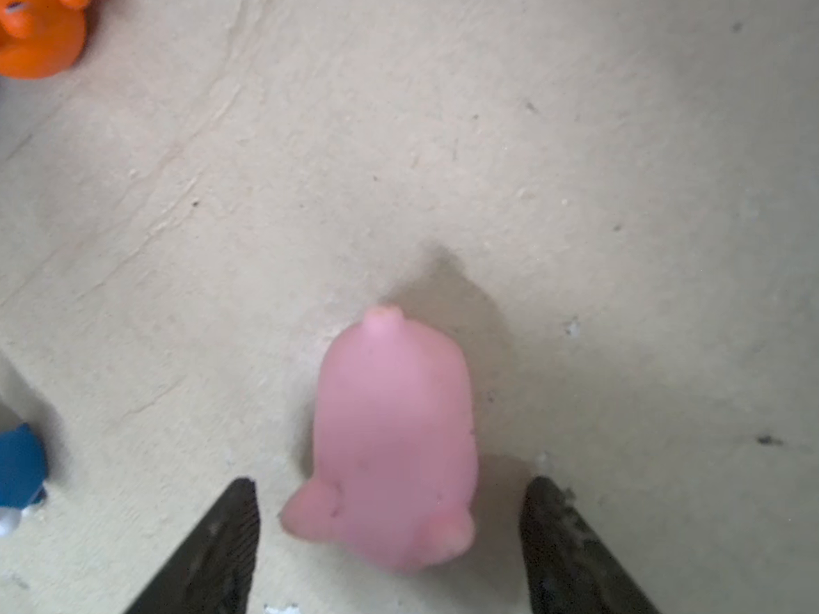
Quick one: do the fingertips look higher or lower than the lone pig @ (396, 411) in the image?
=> lower
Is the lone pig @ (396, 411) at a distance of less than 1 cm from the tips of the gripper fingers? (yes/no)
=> no
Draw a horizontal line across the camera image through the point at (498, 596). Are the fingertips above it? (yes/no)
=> yes
